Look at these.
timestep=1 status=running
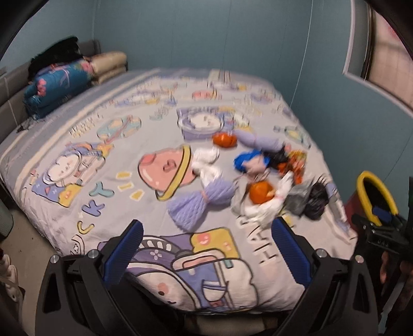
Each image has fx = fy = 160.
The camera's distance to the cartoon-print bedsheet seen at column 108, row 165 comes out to 36.2 cm.
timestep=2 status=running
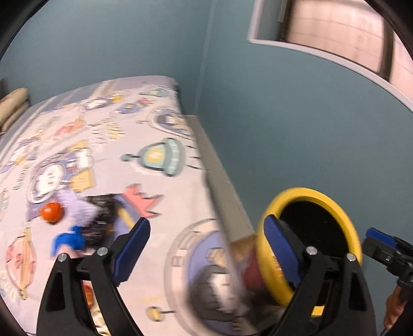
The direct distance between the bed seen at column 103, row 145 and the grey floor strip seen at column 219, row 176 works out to 78.7 cm.
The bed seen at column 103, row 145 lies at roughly 41.2 cm from the camera.
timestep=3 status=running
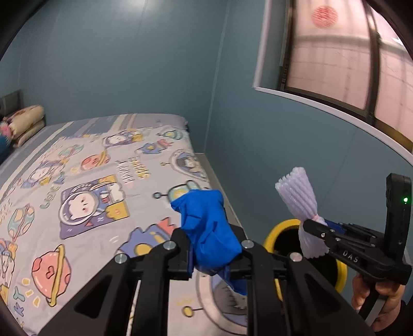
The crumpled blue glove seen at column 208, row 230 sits 8.4 cm from the camera.
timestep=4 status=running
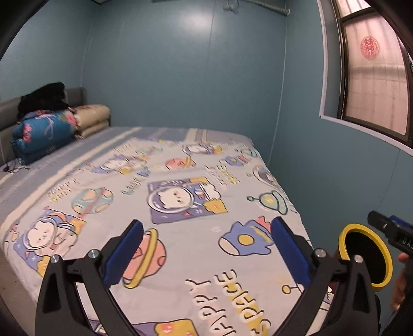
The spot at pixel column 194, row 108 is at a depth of 163.9 cm.
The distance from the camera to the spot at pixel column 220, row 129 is 172.1 cm.
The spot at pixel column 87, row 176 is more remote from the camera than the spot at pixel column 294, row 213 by 9.0 cm.
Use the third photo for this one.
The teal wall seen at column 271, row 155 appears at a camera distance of 74.0 cm.
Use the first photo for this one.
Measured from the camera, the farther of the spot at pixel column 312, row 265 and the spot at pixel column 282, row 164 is the spot at pixel column 282, row 164.
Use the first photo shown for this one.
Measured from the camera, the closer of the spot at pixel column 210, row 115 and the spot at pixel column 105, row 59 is the spot at pixel column 210, row 115.
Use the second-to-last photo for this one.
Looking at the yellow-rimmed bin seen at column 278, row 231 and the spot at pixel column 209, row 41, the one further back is the spot at pixel column 209, row 41.
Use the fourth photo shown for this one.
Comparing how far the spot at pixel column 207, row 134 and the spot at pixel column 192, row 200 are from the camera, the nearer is the spot at pixel column 192, row 200.
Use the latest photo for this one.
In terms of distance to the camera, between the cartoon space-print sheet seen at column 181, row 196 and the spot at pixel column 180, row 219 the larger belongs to the cartoon space-print sheet seen at column 181, row 196.
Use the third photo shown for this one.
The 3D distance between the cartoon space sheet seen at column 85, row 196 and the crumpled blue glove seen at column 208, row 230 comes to 55.8 cm.
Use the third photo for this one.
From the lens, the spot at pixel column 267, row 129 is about 75.8 cm away.
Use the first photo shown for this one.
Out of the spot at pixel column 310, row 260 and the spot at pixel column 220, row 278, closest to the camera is the spot at pixel column 310, row 260.
